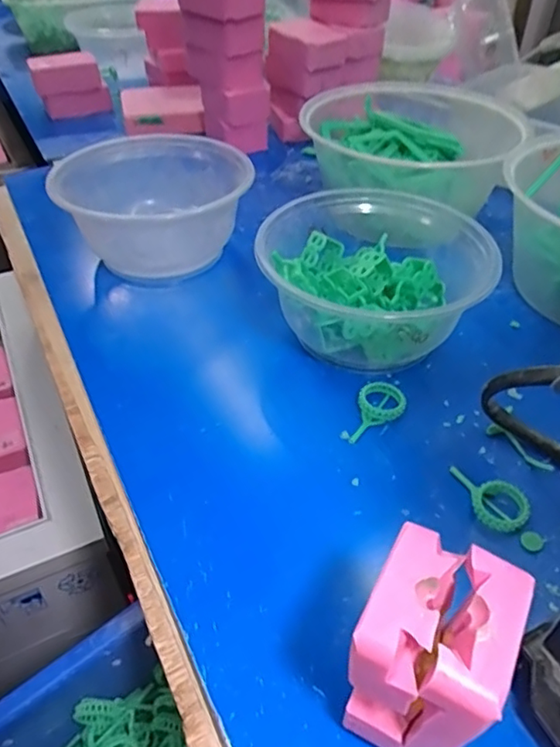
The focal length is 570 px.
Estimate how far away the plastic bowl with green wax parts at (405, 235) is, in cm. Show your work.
Endpoints: (256, 262), (502, 262)
Actual size ≈ 15.0 cm
Size in the image = 502 − 256 = 246 px
Distance = focal length × actual size ÷ size in the image = 570 × 15.0 ÷ 246 = 34.8 cm
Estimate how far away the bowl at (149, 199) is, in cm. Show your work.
Endpoints: (45, 182), (253, 182)
Actual size ≈ 14.8 cm
Size in the image = 253 − 45 = 208 px
Distance = focal length × actual size ÷ size in the image = 570 × 14.8 ÷ 208 = 40.6 cm
